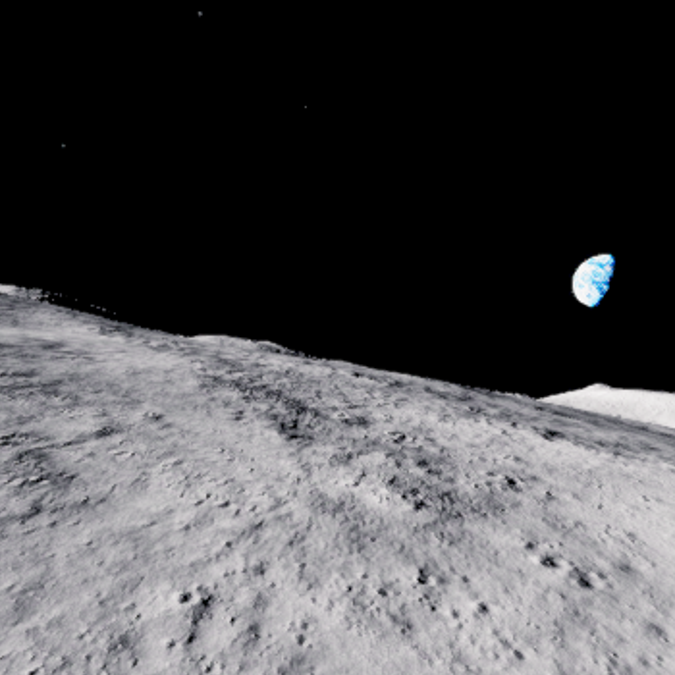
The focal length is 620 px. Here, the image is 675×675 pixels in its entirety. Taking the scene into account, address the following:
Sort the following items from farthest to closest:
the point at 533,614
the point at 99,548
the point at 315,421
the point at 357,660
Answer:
1. the point at 315,421
2. the point at 99,548
3. the point at 533,614
4. the point at 357,660

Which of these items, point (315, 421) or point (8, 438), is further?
point (315, 421)

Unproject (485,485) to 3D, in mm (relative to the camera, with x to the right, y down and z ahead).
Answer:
(5495, 5393, 23391)

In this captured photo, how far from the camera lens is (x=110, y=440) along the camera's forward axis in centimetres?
2296

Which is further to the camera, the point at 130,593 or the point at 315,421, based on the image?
the point at 315,421

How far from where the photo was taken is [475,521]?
62.3 feet

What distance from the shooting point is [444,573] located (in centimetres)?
1511

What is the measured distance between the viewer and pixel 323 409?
36858 millimetres

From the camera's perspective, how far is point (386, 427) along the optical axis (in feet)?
111

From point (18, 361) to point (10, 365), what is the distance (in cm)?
190

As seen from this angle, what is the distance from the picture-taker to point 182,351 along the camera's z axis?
64161 mm

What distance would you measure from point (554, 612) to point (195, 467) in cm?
1207

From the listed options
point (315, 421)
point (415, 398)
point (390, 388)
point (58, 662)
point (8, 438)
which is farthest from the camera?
point (390, 388)

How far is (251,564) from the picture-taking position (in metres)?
14.6

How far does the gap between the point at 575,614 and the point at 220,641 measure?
293 inches

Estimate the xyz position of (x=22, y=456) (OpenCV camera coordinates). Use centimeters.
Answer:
(-976, 362, 1987)

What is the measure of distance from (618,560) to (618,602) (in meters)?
2.67

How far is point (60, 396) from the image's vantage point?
94.5 ft

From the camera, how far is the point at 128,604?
12419mm

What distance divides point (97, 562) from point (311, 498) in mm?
7158

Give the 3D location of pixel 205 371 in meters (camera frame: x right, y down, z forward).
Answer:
(-9.86, 2.42, 47.10)

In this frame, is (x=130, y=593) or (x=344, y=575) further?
(x=344, y=575)

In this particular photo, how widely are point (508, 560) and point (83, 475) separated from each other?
12.3 metres
